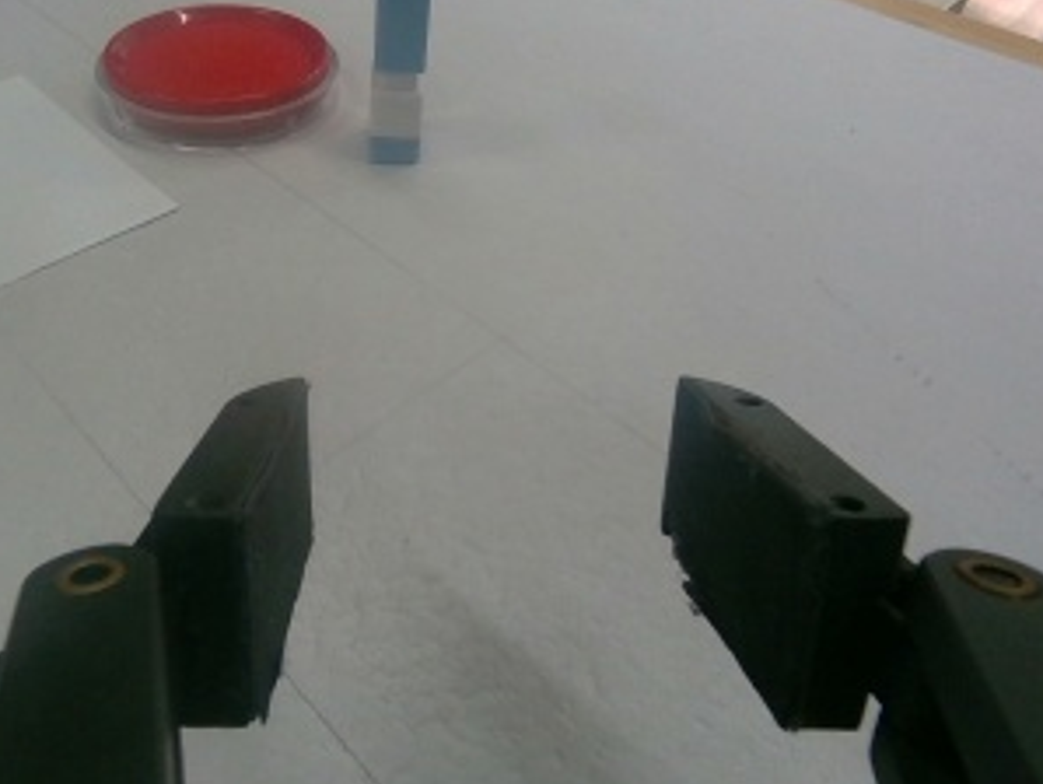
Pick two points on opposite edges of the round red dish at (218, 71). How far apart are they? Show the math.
Real size ≈ 7.4 cm
Opposite edges: (103, 77), (334, 64)
Size in pixels = √((334 − 103)² + (77 − 64)²) = 231 px
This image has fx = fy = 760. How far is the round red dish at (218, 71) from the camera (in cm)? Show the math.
Depth = focal length × real size / size in pixels = 760 × 7.4 / 231 = 24.3 cm
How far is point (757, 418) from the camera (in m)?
0.086
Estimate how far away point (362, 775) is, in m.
0.123
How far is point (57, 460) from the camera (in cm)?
16.1
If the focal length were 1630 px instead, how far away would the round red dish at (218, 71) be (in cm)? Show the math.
Depth = focal length × real size / size in pixels = 1630 × 7.4 / 231 = 52.2 cm
